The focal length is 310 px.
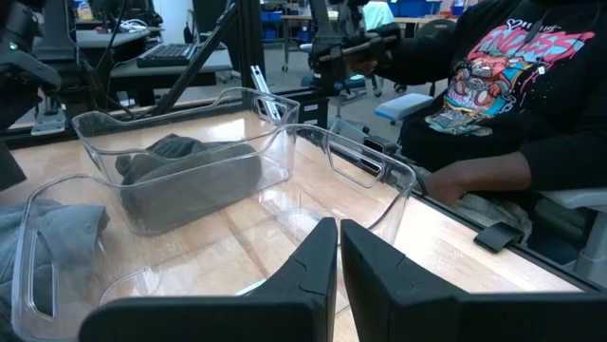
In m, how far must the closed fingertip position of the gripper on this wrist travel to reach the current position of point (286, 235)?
0.259

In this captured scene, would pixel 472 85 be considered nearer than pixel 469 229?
No

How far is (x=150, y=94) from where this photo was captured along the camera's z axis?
0.970 metres

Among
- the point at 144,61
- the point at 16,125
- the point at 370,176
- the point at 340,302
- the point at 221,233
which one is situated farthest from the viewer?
the point at 144,61

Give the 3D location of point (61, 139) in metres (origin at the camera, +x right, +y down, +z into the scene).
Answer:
(-0.482, -0.068, 0.596)

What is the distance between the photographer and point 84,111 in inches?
24.65

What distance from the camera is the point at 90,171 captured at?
492mm

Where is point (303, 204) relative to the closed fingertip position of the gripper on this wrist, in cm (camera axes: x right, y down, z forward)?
(-1.5, 2.3, 30.6)

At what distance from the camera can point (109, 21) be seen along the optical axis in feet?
4.063

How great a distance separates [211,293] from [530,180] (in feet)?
1.742

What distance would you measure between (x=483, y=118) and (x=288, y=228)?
1.737 feet

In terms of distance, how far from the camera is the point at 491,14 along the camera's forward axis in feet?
2.299

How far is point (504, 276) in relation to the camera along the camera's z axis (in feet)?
1.010

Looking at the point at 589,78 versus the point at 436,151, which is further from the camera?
the point at 436,151

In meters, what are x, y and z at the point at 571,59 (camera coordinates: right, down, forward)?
(0.473, -0.204, 0.541)

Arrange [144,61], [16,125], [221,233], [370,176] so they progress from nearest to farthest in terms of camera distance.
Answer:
[221,233] → [370,176] → [16,125] → [144,61]

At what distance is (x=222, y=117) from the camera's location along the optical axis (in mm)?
750

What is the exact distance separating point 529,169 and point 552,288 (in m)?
0.286

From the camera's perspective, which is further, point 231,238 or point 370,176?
point 370,176

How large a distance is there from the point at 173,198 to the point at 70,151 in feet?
1.056

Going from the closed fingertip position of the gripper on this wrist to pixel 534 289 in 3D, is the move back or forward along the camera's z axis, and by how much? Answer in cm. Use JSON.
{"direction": "forward", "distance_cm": 18.3}

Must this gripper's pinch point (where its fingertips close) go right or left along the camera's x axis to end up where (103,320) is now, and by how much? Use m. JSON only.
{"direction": "left", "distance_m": 0.034}

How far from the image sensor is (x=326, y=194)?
0.438 m

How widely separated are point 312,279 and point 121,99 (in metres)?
1.103

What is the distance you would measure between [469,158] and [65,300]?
2.364 ft

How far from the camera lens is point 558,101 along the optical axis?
558 millimetres

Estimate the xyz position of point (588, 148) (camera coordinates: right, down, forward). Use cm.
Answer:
(46.0, -4.1, 49.4)
